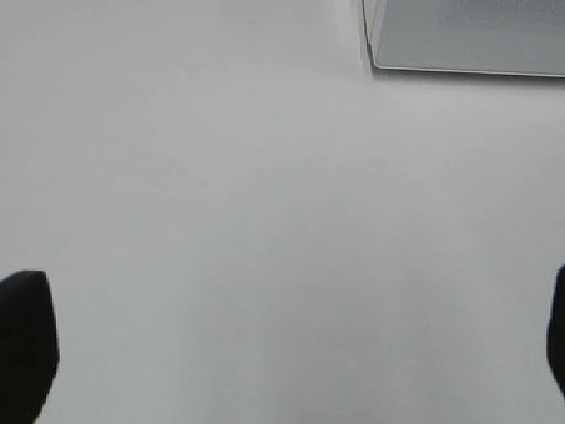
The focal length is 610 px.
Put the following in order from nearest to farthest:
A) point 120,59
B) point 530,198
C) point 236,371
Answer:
point 236,371 < point 530,198 < point 120,59

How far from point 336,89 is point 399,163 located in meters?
0.09

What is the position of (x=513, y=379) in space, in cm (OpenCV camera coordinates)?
(13.2, 9.5, 36.1)

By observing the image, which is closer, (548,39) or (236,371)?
(236,371)

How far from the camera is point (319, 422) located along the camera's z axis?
34.1cm

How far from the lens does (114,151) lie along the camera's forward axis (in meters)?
0.45

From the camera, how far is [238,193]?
17.08 inches

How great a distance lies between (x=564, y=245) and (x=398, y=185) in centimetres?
11.8

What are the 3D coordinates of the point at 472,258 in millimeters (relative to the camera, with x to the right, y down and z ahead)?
(126, 31, 410)

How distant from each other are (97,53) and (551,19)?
1.216 ft

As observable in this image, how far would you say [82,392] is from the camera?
0.35m

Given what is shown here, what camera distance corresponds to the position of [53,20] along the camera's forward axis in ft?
1.78

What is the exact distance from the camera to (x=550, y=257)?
0.41 m

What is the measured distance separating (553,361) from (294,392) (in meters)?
0.24

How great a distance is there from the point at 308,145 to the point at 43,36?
0.838 ft

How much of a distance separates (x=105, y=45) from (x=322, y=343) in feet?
1.06

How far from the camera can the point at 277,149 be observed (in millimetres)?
462

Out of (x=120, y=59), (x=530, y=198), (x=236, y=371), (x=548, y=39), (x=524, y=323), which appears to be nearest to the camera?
(x=236, y=371)

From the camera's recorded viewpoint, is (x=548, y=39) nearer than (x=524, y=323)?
No

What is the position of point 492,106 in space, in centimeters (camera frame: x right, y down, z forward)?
(17.3, -8.7, 49.9)

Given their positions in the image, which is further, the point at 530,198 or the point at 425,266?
the point at 530,198

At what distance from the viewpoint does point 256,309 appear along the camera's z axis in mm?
380

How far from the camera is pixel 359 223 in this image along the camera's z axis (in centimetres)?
42.3
